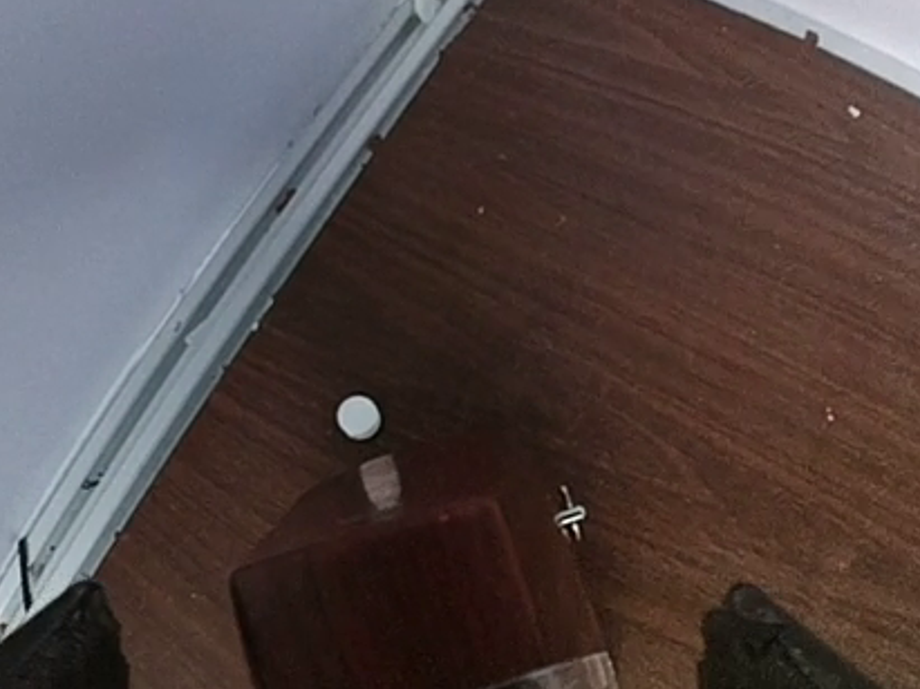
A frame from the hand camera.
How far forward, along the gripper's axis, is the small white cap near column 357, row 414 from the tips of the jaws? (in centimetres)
17.6 cm
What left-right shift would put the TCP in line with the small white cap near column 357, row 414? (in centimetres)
left by 2.2 cm
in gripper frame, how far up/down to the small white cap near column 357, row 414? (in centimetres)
down by 9.4 cm
